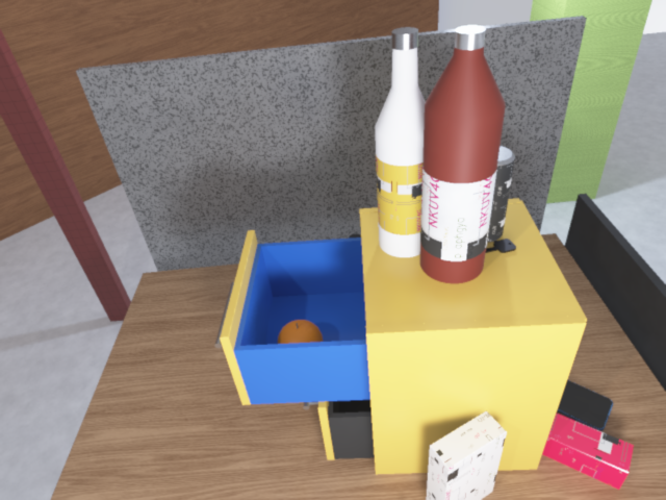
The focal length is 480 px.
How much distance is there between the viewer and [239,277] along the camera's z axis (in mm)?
725

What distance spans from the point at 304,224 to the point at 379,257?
0.655m

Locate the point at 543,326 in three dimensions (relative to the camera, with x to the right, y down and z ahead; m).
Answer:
(0.254, 0.092, 0.583)

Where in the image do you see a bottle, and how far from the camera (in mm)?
(460, 161), 541 mm

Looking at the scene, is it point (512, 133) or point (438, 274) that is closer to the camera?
point (438, 274)

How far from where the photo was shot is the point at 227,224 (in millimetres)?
1331

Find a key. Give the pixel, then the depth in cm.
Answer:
(502, 246), 70.0 cm

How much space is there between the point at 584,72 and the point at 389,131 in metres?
2.134

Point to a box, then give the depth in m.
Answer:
[466, 460], 0.646 m

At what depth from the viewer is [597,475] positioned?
0.762 m

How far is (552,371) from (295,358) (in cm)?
34.1

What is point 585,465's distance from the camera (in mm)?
765

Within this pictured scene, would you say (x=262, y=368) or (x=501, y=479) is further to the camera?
(x=501, y=479)

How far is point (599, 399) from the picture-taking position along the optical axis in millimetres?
870

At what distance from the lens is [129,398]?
97.3 cm

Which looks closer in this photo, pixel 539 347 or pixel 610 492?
pixel 539 347

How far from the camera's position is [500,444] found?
2.215 feet

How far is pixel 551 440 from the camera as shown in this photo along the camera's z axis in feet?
2.546

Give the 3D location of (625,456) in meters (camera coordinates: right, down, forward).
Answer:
(0.449, 0.317, 0.741)

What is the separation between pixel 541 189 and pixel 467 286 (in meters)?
0.792
